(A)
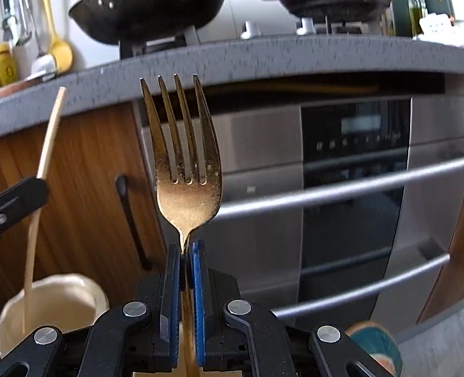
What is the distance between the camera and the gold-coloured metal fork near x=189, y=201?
approx. 0.14 metres
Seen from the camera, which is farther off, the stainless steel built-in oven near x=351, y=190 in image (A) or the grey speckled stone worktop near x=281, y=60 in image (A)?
the stainless steel built-in oven
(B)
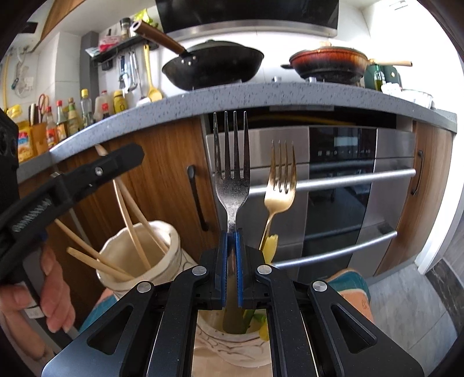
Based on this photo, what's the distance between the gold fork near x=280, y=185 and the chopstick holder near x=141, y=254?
approx. 0.14 metres
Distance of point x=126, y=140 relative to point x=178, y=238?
approx. 0.29 metres
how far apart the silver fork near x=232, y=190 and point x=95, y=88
approx. 1.13 metres
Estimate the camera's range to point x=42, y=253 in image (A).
approx. 0.38 metres
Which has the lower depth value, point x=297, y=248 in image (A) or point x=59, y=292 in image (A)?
point x=59, y=292 in image (A)
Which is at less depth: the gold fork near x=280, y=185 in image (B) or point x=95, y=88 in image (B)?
the gold fork near x=280, y=185 in image (B)
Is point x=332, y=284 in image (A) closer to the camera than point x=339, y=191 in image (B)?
no
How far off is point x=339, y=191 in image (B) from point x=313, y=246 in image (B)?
approx. 0.17 metres
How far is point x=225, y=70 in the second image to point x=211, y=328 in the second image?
approx. 0.57 metres
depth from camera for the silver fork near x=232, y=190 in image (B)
approx. 0.15 metres
